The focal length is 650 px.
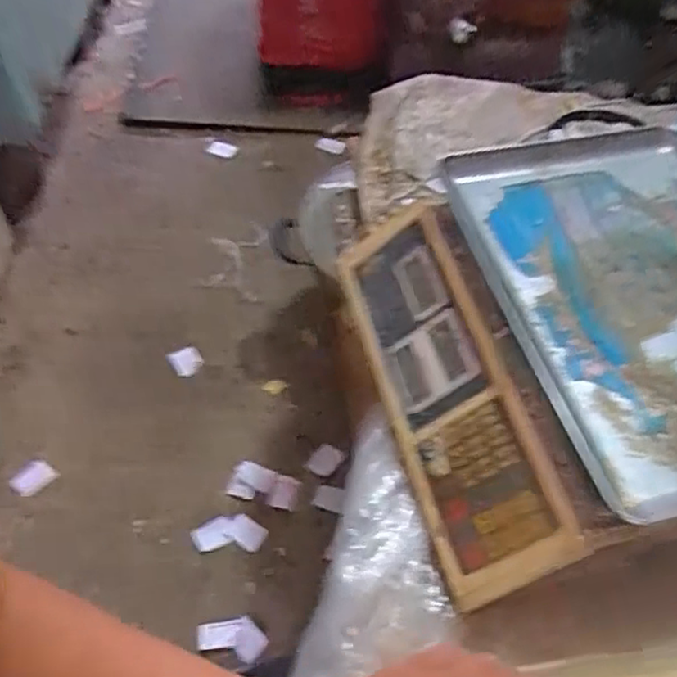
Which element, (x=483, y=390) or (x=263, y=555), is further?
(x=263, y=555)

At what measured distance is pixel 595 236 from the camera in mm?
520

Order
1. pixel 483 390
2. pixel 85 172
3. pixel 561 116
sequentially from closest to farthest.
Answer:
pixel 483 390
pixel 561 116
pixel 85 172

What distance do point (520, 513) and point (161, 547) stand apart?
68.5cm

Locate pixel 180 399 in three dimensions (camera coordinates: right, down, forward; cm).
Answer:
(-26.9, 11.5, 114.2)

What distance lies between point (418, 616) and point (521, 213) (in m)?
0.32

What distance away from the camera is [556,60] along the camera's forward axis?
166.7 cm

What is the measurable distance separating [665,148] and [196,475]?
2.535ft

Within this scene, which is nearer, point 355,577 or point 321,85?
point 355,577

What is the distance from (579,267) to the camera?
49.9 centimetres

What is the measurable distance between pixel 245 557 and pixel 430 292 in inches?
22.74

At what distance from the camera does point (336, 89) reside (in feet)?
5.33

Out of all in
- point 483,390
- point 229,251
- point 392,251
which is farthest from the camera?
point 229,251

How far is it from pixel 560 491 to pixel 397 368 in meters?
0.17

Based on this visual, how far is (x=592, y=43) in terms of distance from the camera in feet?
5.32

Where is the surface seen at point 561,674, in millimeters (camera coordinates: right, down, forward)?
(142, 213, 375)

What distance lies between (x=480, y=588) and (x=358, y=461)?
14.1 cm

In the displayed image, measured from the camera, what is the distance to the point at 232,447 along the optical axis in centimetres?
106.0

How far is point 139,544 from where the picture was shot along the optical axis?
944 mm

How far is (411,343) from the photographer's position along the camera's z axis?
52.8 cm

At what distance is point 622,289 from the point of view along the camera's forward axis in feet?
1.61

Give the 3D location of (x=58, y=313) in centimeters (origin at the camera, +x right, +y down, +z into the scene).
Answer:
(-49.9, -3.0, 122.7)
